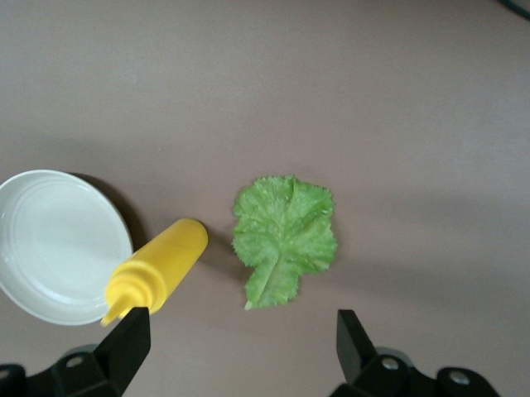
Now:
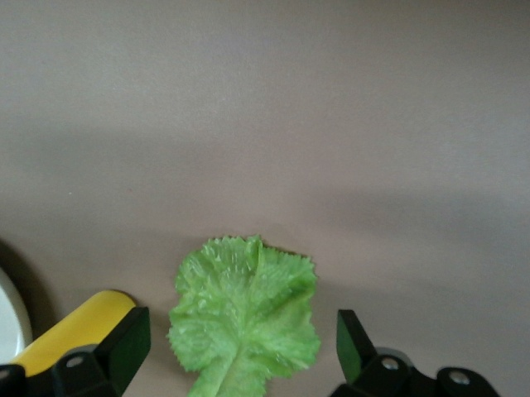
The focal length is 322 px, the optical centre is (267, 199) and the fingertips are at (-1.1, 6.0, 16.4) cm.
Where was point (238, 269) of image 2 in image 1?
[279, 199]
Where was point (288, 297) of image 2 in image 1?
[314, 218]
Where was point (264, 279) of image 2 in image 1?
[298, 202]
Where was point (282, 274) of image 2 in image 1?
[310, 199]
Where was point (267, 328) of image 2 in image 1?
[299, 238]
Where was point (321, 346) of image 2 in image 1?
[338, 247]
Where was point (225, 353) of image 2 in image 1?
[271, 256]
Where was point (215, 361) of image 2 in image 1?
[264, 262]
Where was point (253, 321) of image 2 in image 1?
[289, 235]
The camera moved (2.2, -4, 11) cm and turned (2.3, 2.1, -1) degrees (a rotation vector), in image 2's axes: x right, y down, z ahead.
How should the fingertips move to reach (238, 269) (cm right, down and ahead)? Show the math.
Match in image 1: (279, 199)
Lens distortion: small
Corrected for the turn = (279, 199) rotated by (-2.3, -2.1, 1) degrees = (267, 212)
Parallax in y = 212 − 269 = -57 px
Pixels from centre = 212 − 199 = 13 px
Depth = (focal length × move down − pixels from centre × move ahead) / parallax = (322 × (-4) − 13 × 11) / (-57) = (-1288 − 143) / (-57) = -1431 / (-57) = 25.1 cm
Right of the camera = (x − centre x) × depth / focal length = (238 − 267) × 25.1 / 322 = -2.3 cm
Down from the camera = (y − centre y) × depth / focal length = (269 − 199) × 25.1 / 322 = 5.5 cm
From the fingertips = (right, down, depth) − fingertips = (-2.3, 5.5, 25.1) − (-1.1, 6.0, 16.4) = (-1.2, -0.5, 8.7) cm
Between the fingers? no
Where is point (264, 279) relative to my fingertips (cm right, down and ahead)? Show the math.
Match in image 1: (298, 202)
Lens distortion: small
Corrected for the turn = (298, 202) rotated by (-2.3, -2.1, 1) degrees = (286, 215)
Parallax in y = 215 − 279 = -64 px
Pixels from centre = 215 − 199 = 16 px
Depth = (focal length × move down − pixels from centre × move ahead) / parallax = (322 × (-4) − 16 × 11) / (-64) = (-1288 − 176) / (-64) = -1464 / (-64) = 22.9 cm
Right of the camera = (x − centre x) × depth / focal length = (264 − 267) × 22.9 / 322 = -0.2 cm
Down from the camera = (y − centre y) × depth / focal length = (279 − 199) × 22.9 / 322 = 5.7 cm
From the fingertips = (right, down, depth) − fingertips = (-0.2, 5.7, 22.9) − (-1.1, 6.0, 16.4) = (0.9, -0.3, 6.5) cm
Between the fingers? no
